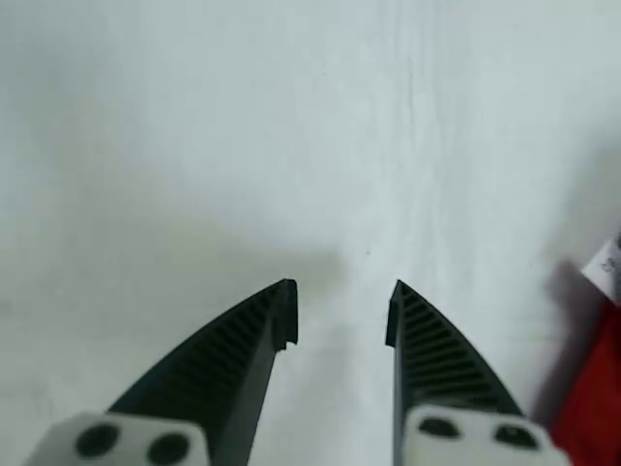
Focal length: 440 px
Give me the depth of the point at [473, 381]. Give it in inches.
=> That's 3.5 inches.
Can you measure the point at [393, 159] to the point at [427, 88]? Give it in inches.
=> About 1.1 inches, straight-line.
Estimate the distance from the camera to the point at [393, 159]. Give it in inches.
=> It's 6.2 inches away.
